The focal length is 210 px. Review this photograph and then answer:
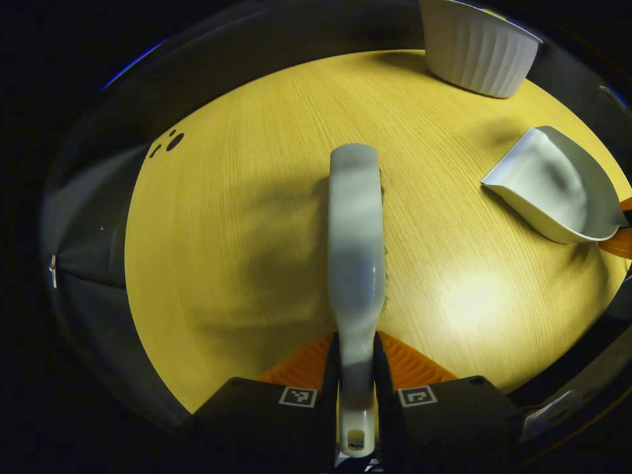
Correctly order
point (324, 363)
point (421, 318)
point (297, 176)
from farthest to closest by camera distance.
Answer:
point (297, 176)
point (421, 318)
point (324, 363)

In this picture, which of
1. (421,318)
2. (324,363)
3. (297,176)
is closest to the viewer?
(324,363)

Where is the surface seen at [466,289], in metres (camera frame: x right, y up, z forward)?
(0.124, -0.051, 0.138)

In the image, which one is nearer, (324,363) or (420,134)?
(324,363)

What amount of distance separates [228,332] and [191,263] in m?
0.095

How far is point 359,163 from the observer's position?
4.76 inches

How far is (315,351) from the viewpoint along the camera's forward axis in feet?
0.357

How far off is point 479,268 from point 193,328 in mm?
305

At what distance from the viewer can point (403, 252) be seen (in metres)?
0.160

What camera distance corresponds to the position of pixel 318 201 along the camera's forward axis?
184 millimetres

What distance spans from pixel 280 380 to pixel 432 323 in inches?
5.08

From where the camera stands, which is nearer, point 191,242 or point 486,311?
point 486,311

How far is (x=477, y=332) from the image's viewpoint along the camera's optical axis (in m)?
0.125

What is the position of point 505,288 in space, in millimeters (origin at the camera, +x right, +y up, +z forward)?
(169, -54, 127)

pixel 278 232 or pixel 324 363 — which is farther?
pixel 278 232

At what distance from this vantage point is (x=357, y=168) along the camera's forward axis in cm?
12.0

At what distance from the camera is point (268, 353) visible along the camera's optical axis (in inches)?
6.56

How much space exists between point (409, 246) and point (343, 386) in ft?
0.422

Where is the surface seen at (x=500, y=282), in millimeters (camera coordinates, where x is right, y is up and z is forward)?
(162, -47, 130)

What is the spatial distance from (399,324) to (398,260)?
0.061 m

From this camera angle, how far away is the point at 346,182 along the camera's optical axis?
11.9 centimetres

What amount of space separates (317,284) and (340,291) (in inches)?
2.61

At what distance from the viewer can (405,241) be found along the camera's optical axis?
16.1cm
